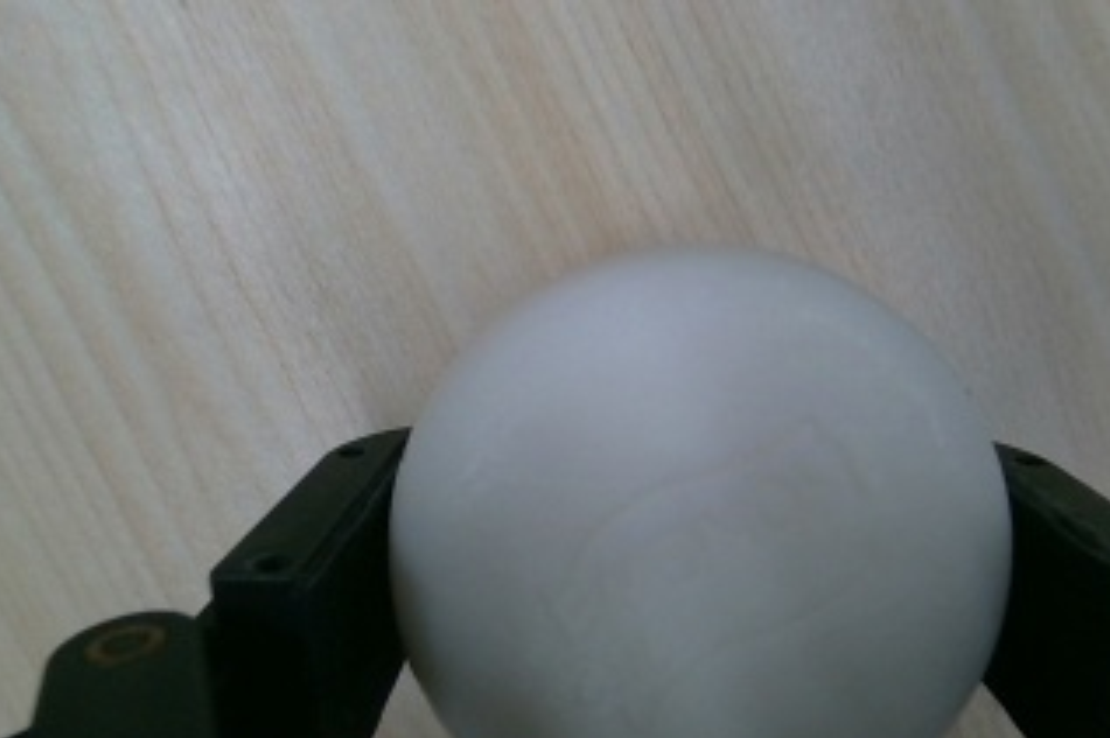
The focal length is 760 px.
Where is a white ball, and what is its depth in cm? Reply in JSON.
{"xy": [702, 515], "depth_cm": 6.4}
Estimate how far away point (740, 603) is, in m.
0.065
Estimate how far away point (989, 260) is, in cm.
10.6
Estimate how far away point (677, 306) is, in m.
0.066
